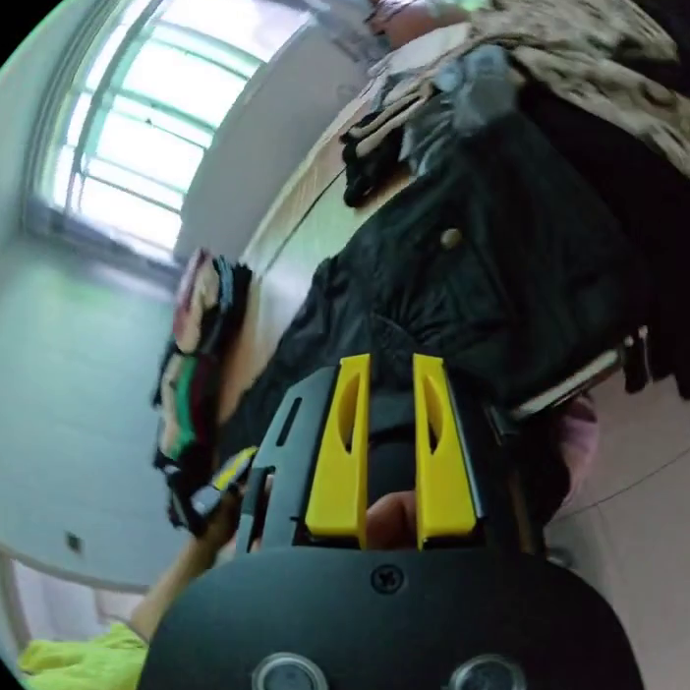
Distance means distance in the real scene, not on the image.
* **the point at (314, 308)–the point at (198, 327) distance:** 87 cm.
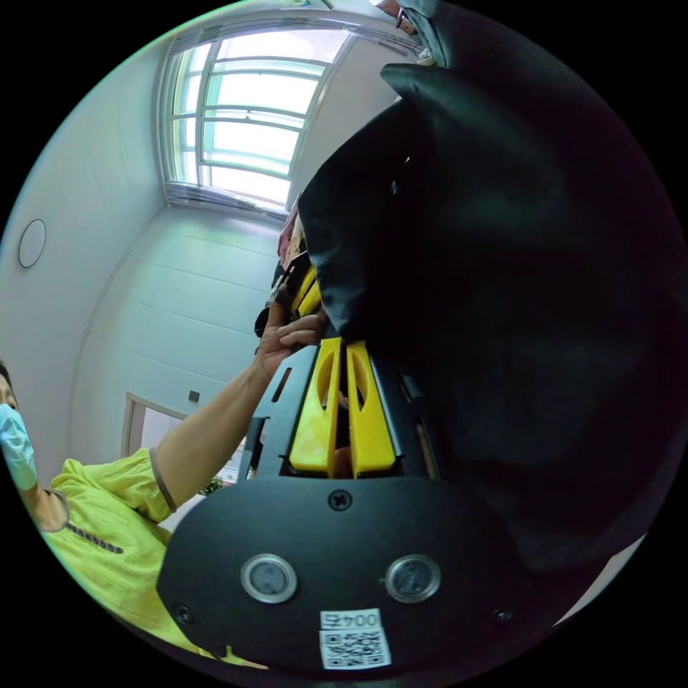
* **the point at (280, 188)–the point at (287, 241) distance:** 205 cm.
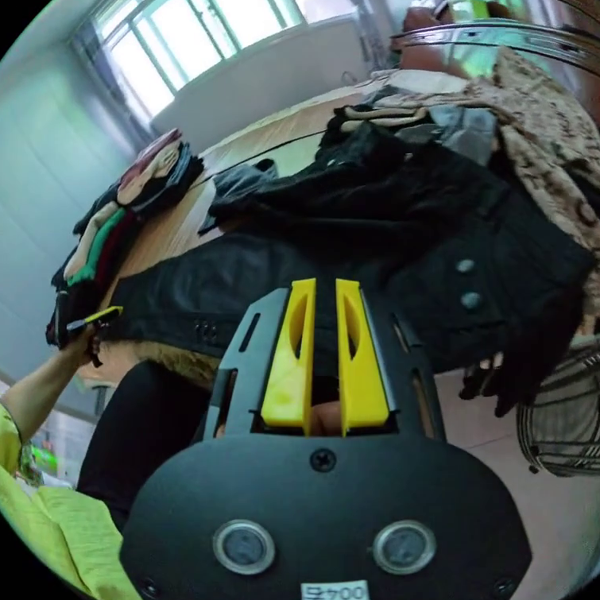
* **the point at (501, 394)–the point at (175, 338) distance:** 63 cm.
